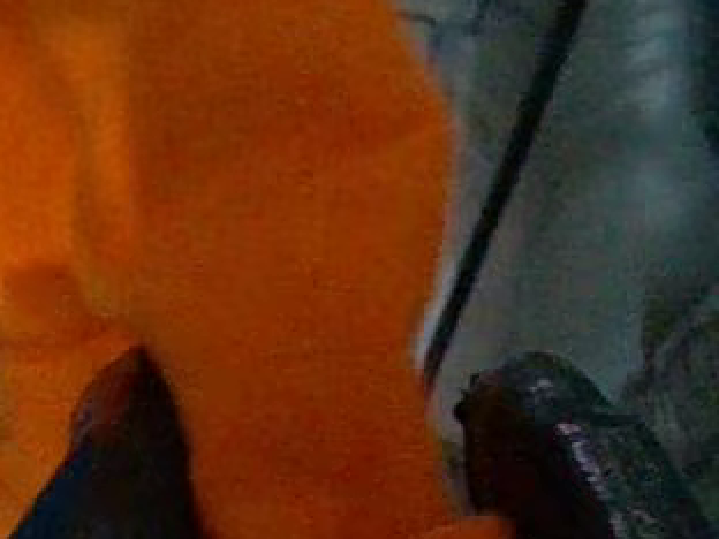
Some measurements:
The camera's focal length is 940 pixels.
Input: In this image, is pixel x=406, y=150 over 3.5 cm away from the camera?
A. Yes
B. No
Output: A
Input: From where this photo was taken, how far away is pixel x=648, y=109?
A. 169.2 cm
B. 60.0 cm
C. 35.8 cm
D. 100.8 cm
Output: B
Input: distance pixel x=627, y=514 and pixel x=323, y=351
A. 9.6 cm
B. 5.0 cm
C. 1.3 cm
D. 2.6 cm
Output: D
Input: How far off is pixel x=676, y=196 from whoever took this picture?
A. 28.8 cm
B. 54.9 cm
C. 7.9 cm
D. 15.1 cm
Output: B
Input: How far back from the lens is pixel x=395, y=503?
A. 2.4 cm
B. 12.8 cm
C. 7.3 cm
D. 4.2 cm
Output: C
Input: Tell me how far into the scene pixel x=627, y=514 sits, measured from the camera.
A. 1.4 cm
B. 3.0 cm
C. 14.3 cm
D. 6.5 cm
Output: D
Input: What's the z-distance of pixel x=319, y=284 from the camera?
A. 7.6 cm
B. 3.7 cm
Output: A
